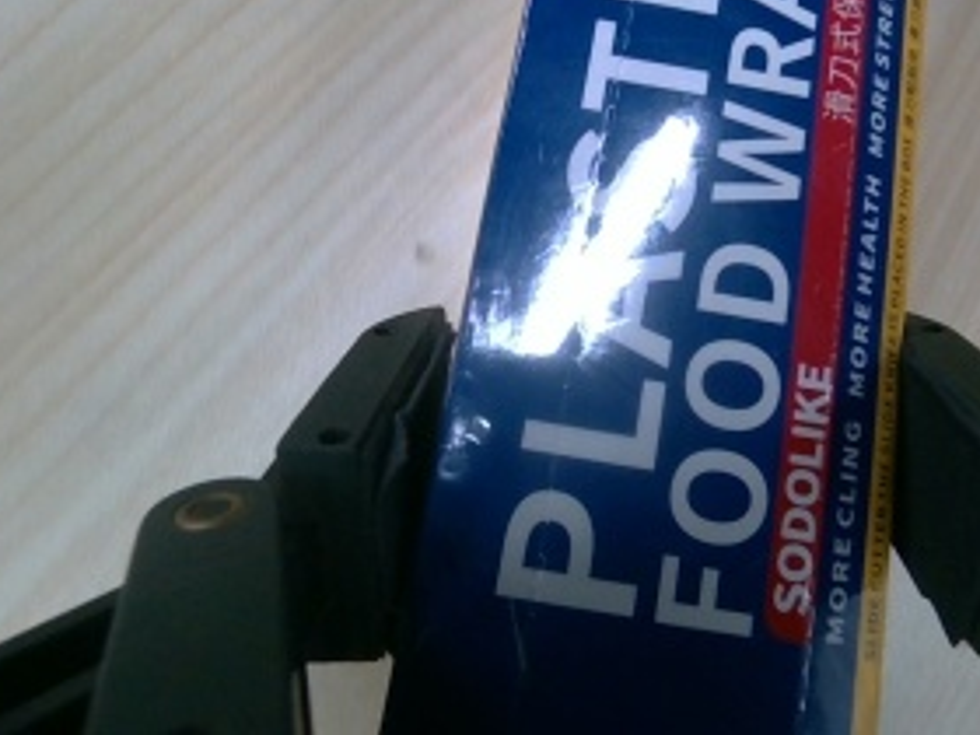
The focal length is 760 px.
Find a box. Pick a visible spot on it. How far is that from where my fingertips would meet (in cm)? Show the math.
Where the fingertips would meet: at (642, 365), depth ~ 11.4 cm
Box: at (652, 579), depth ~ 7.2 cm
Forward = object depth - fingertip depth = 7.2 - 11.4 = -4.2 cm
Right of the fingertips ~ -0.2 cm
Down from the fingertips ~ 1.8 cm
Distance = sqrt(forward**2 + right**2 + down**2) = sqrt((-4.2)**2 + (-0.2)**2 + 1.8**2) = 4.6 cm
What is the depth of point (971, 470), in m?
0.070
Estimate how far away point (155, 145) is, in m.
0.126
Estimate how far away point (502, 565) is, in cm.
7.3
